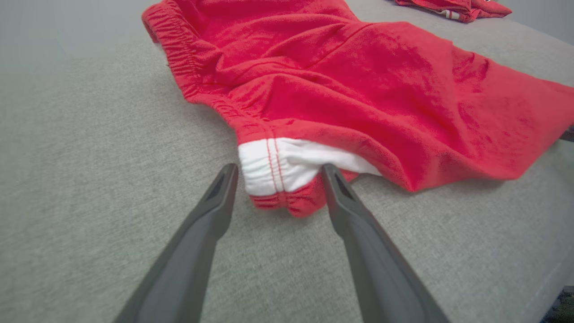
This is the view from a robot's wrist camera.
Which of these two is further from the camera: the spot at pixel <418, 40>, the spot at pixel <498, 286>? the spot at pixel <418, 40>
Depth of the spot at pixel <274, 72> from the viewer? 16 cm
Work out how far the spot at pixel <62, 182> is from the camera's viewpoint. 13 cm
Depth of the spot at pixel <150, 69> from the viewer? 21 cm
